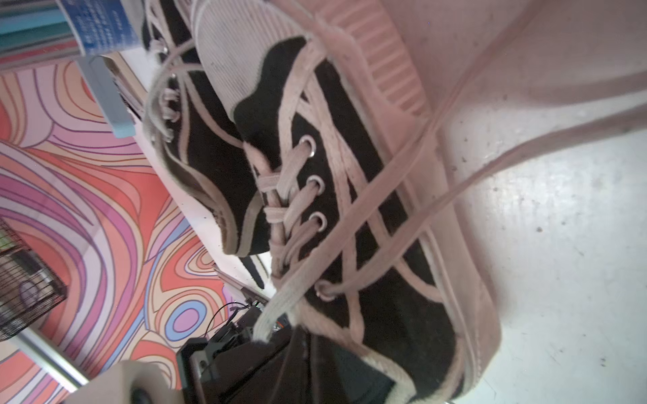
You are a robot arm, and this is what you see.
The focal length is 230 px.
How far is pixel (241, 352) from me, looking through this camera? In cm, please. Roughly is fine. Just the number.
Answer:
15
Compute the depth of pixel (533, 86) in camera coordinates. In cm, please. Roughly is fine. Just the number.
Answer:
9
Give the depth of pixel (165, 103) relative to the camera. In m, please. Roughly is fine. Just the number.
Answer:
0.16
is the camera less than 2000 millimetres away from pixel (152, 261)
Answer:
Yes
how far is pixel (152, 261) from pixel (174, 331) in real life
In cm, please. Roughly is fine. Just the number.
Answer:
21
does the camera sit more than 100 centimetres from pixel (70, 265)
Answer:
No
